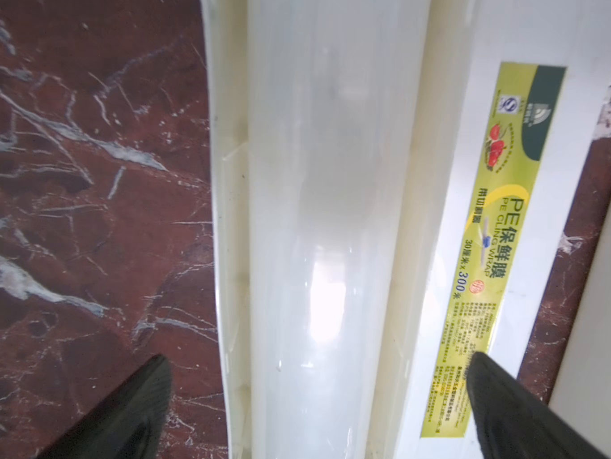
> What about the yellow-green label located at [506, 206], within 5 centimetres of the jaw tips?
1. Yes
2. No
2. No
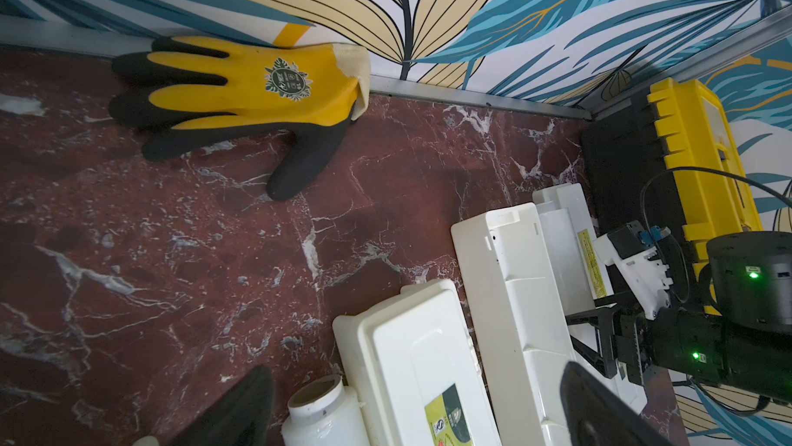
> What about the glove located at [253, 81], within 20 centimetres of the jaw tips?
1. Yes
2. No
2. No
